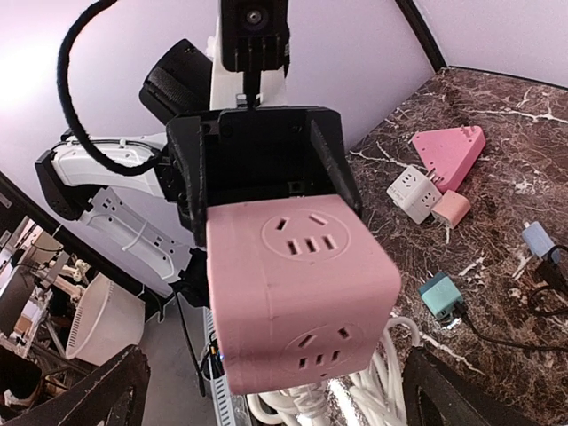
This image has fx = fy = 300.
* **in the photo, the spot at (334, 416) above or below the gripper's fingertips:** below
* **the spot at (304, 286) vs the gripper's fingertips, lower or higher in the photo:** higher
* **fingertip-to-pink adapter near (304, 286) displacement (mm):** 8 right, 33 up and 5 forward
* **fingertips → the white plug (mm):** 364
